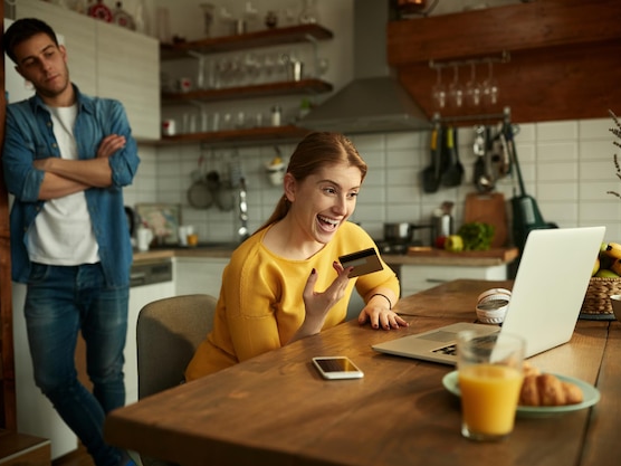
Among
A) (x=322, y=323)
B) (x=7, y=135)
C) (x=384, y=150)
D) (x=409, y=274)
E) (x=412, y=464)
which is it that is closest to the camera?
(x=412, y=464)

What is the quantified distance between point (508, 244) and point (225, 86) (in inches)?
78.8

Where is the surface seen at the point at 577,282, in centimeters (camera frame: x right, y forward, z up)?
(48, 118, -9)

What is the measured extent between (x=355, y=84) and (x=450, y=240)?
108 centimetres

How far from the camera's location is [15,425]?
2280 millimetres

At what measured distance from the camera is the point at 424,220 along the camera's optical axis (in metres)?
3.73

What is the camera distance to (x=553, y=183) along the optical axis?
135 inches

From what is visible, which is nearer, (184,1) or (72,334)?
(72,334)

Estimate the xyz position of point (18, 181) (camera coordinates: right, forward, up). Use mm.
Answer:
(-975, 2158, 171)

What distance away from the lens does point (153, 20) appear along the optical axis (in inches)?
172

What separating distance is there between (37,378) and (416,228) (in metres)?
2.12

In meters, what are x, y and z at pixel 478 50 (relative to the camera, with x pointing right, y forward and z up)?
(0.88, 3.44, 0.95)

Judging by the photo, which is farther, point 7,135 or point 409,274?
point 409,274

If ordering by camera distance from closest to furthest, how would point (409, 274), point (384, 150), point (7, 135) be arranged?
point (7, 135) → point (409, 274) → point (384, 150)

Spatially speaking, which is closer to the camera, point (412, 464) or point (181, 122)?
point (412, 464)

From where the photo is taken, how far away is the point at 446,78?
146 inches

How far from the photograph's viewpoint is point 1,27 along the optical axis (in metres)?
2.22

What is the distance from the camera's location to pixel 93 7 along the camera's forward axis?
368 centimetres

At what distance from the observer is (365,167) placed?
1.55 metres

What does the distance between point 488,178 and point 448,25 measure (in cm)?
84

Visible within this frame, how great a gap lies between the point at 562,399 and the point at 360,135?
313 cm

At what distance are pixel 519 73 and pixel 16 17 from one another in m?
2.55

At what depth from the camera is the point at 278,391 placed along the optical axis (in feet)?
3.05
